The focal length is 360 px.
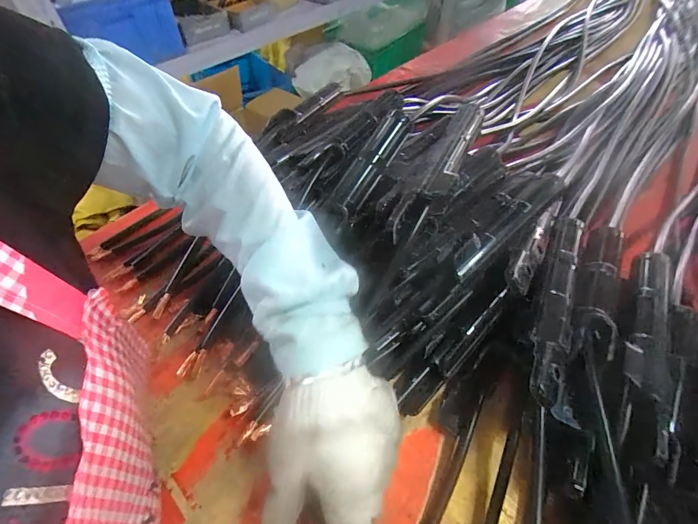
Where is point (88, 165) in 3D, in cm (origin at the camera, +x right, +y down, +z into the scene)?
(-16.4, -6.1, 22.1)

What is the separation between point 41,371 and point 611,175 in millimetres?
586

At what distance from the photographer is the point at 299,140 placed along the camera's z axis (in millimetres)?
427

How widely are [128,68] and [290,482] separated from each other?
0.924 feet

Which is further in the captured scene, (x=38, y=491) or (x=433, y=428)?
(x=433, y=428)

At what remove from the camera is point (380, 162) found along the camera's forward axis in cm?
34.2

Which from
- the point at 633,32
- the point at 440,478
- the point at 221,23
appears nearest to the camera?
the point at 440,478

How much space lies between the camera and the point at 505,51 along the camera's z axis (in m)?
0.684

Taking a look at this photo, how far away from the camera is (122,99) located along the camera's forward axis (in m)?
0.214

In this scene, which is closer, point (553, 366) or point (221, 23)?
point (553, 366)

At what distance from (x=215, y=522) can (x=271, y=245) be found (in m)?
0.217

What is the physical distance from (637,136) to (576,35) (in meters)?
0.311

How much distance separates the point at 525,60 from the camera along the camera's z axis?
65.6 cm

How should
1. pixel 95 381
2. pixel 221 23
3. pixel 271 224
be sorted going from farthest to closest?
pixel 221 23 > pixel 271 224 > pixel 95 381

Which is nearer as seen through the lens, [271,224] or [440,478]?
[271,224]

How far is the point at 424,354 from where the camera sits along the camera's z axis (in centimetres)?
31.4

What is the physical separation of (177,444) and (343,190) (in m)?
0.263

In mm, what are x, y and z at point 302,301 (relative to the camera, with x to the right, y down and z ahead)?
(-31, 26, 237)

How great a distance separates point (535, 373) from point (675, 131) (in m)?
0.530

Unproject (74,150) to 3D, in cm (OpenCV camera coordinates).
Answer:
(-17.0, -6.9, 21.6)

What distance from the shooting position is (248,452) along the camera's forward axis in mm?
300

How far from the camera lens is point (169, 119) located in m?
0.233

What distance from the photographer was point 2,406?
155mm
